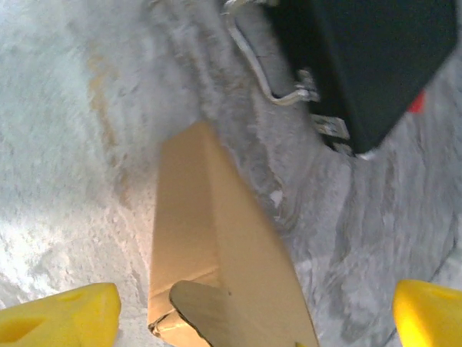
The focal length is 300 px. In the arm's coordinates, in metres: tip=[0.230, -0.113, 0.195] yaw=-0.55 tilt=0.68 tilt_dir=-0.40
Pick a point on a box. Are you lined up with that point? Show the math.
Box: pixel (224, 254)
Spot straight below the gripper: (103, 168)
Error right in the picture ≈ 0.020 m
Error up in the picture ≈ -0.016 m
Picture right, in the arm's axes = (cos(yaw), sin(yaw)) = (cos(-0.55), sin(-0.55)) = (0.853, -0.523)
Picture up, in the arm's axes = (-sin(yaw), cos(yaw)) = (0.523, 0.853)
Move = error right × picture right + error up × picture up = 0.020 × (0.853, -0.523) + (-0.016) × (0.523, 0.853) = (0.009, -0.024) m
Goal = tip + move = (0.230, -0.113) + (0.009, -0.024) = (0.239, -0.137) m
Distance to move = √(0.009² + (-0.024)²) = 0.026 m
Lined up (within 0.02 m)? 0.026 ≥ 0.02, so no
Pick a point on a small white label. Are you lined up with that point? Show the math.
Small white label: pixel (334, 127)
Spot straight below the gripper: (103, 168)
Error right in the picture ≈ 0.211 m
Error up in the picture ≈ 0.014 m
Picture right, in the arm's axes = (cos(yaw), sin(yaw)) = (cos(-0.55), sin(-0.55)) = (0.853, -0.523)
Picture up, in the arm's axes = (-sin(yaw), cos(yaw)) = (0.523, 0.853)
Move = error right × picture right + error up × picture up = 0.211 × (0.853, -0.523) + 0.014 × (0.523, 0.853) = (0.187, -0.098) m
Goal = tip + move = (0.230, -0.113) + (0.187, -0.098) = (0.417, -0.211) m
Distance to move = √(0.187² + (-0.098)²) = 0.211 m
Lined up (within 0.02 m)? 0.211 ≥ 0.02, so no
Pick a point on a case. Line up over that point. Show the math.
Case: pixel (369, 62)
Spot straight below the gripper: (103, 168)
Error right in the picture ≈ 0.220 m
Error up in the picture ≈ 0.075 m
Picture right, in the arm's axes = (cos(yaw), sin(yaw)) = (cos(-0.55), sin(-0.55)) = (0.853, -0.523)
Picture up, in the arm's axes = (-sin(yaw), cos(yaw)) = (0.523, 0.853)
Move = error right × picture right + error up × picture up = 0.220 × (0.853, -0.523) + 0.075 × (0.523, 0.853) = (0.227, -0.051) m
Goal = tip + move = (0.230, -0.113) + (0.227, -0.051) = (0.457, -0.164) m
Distance to move = √(0.227² + (-0.051)²) = 0.233 m
Lined up already (within 0.02 m)? 0.233 ≥ 0.02, so no
